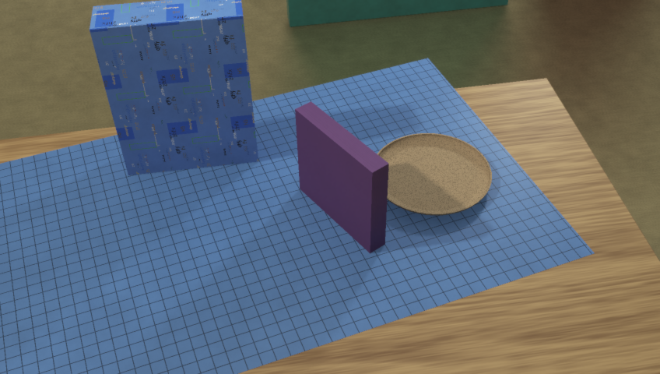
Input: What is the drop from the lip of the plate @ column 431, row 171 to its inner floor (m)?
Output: 0.009 meters.
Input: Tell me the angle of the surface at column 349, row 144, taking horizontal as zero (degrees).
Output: 0°.
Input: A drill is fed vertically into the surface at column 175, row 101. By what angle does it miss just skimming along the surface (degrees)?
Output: 0°.
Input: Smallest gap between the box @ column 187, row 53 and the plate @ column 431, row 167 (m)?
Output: 0.149 meters.
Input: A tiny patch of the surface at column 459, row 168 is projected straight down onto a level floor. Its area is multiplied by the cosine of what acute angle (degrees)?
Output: 0°.
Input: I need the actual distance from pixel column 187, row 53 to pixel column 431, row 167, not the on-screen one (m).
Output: 0.340 meters.
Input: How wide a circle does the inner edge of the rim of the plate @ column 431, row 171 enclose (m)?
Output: 0.147 meters.
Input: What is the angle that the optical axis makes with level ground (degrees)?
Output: 44°.
